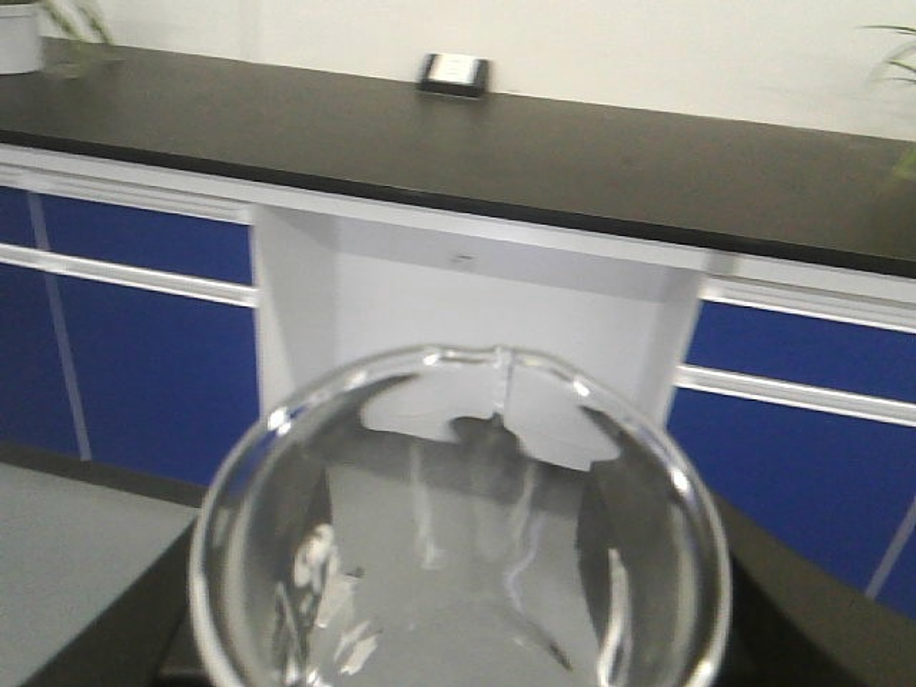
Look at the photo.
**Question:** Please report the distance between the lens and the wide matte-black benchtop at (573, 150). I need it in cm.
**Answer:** about 122.6cm

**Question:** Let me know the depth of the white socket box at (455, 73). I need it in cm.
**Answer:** about 156.8cm

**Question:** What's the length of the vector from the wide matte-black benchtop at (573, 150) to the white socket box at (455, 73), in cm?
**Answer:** about 47.1cm

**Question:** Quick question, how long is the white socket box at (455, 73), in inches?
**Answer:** about 6.0in

